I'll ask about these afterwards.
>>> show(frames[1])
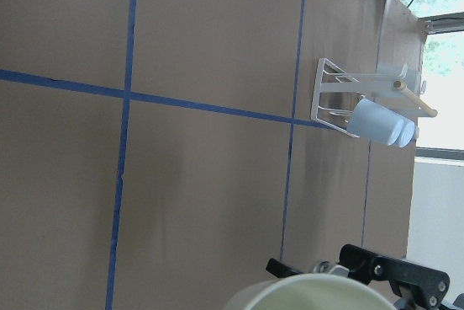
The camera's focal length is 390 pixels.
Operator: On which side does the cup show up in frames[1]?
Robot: right
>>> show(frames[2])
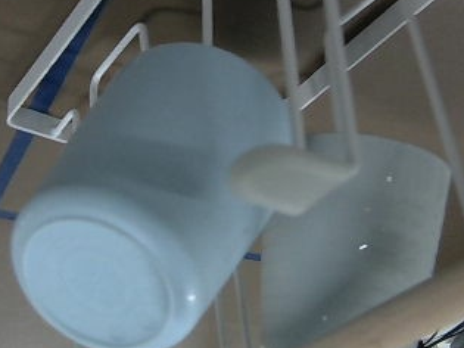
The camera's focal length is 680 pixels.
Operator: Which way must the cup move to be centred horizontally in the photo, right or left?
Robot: right
